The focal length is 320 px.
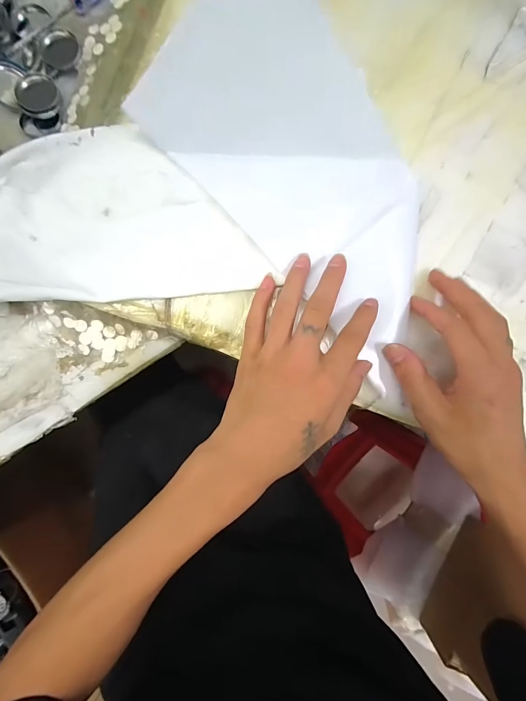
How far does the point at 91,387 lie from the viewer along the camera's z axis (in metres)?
0.263

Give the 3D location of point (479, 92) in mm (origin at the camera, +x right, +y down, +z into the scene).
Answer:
(194, -231, 285)

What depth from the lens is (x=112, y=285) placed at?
0.794 ft

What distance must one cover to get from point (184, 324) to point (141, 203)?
9.5cm

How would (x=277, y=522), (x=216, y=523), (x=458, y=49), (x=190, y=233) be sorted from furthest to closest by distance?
(x=277, y=522)
(x=458, y=49)
(x=190, y=233)
(x=216, y=523)

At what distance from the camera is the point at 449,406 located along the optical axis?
23.8cm

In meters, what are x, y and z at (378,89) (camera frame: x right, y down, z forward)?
(0.097, -0.222, 0.270)

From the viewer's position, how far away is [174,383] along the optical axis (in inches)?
15.78

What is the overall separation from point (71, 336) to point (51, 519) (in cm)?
60.9

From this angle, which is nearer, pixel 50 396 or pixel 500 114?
pixel 50 396

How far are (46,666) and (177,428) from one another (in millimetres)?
222

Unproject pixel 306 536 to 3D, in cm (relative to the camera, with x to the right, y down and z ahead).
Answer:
(5.9, 25.3, 43.4)

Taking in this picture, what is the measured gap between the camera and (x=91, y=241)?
235 mm

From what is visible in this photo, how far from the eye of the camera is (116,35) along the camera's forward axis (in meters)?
0.248

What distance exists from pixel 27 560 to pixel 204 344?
66.8cm

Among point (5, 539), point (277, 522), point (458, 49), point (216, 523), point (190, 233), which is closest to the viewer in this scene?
point (216, 523)

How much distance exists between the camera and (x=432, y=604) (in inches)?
19.90

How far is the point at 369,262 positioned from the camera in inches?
11.05

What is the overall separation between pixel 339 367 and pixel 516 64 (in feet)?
1.097

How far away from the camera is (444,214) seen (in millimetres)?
282

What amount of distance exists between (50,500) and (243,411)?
0.664 m

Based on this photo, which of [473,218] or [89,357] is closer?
[89,357]

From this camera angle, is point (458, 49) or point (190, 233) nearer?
point (190, 233)
